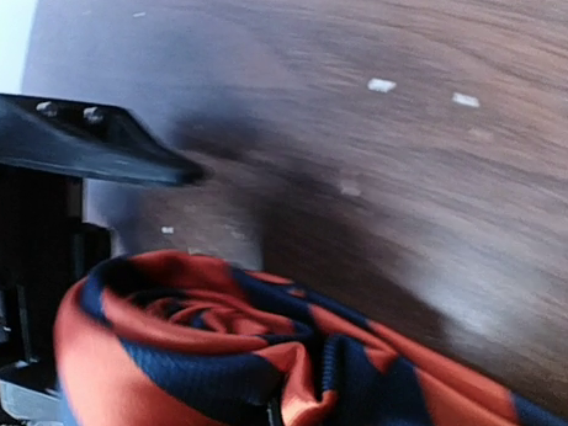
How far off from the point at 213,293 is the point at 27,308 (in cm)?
9.3

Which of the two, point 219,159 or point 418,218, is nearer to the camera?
point 418,218

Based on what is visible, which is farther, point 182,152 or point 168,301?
point 182,152

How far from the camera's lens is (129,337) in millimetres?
83

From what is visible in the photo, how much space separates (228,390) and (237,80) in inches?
3.70

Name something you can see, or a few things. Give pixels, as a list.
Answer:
- tie (198, 384)

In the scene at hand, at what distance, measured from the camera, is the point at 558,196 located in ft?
0.210

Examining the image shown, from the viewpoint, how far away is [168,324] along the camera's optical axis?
0.281 feet

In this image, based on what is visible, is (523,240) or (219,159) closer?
(523,240)

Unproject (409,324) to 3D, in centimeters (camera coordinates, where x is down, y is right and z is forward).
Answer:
(2.5, 2.8, 8.8)

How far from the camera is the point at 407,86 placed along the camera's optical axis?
8.6 cm

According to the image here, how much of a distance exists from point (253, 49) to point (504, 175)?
0.282 feet

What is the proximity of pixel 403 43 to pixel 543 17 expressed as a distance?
0.107ft

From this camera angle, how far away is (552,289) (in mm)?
65

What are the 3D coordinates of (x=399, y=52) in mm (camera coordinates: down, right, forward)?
(-36, 26, 87)

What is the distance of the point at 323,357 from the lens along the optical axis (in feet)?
0.286

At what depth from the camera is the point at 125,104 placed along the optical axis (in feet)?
0.653

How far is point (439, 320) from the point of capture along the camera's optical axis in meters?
0.083
